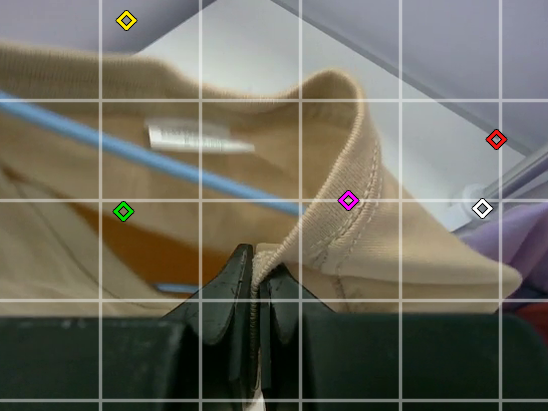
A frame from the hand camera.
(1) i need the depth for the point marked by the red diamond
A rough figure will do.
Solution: 618 millimeters
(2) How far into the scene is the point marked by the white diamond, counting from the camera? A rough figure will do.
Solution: 522 millimeters
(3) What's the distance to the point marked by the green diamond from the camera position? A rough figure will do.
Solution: 145 millimeters
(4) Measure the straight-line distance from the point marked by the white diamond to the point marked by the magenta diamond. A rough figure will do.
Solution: 472 millimeters
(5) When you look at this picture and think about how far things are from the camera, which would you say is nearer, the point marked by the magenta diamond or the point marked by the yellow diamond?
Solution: the point marked by the magenta diamond
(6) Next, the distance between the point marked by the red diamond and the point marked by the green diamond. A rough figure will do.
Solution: 627 millimeters
